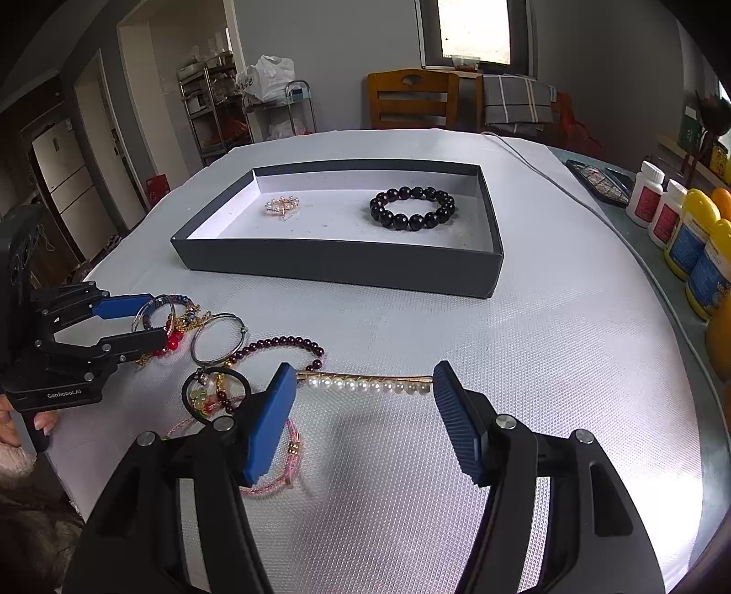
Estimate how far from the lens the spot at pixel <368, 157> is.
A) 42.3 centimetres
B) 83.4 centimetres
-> A)
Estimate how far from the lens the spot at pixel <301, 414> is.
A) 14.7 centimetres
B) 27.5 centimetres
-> A)
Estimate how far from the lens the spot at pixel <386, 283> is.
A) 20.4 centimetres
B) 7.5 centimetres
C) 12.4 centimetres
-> A)
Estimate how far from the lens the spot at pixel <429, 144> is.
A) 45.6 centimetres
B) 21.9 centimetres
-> A)
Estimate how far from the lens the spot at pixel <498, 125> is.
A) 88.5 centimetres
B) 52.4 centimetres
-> A)
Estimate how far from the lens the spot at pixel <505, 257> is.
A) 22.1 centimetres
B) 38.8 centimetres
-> A)
